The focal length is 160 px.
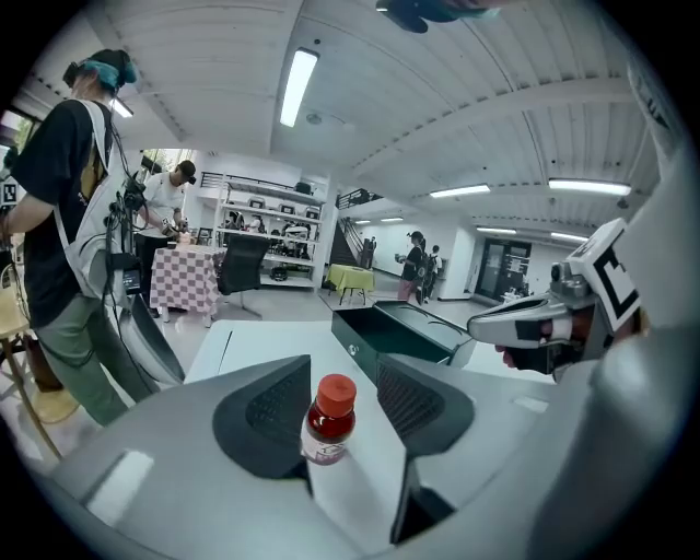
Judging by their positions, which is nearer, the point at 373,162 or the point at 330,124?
the point at 330,124

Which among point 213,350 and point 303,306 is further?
point 303,306

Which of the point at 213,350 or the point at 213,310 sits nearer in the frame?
the point at 213,350

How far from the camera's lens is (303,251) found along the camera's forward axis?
3.755 metres

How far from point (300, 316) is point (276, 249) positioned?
7.151 feet

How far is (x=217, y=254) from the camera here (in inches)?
55.21

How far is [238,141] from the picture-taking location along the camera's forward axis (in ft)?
7.827

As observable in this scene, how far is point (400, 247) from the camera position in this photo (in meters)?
5.854

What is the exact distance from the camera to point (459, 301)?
5.103 m

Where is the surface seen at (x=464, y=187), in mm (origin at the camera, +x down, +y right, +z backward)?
(-1566, 2070, -2300)

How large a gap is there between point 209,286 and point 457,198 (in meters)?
5.014

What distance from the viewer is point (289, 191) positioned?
103.22 inches

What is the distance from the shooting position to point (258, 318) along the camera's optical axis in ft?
5.984

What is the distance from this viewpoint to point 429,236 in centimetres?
502.4

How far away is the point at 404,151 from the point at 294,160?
7.225ft

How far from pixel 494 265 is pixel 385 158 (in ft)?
18.348

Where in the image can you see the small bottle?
(327,422)

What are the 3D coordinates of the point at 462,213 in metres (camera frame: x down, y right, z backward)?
(-1.965, 3.605, -4.297)
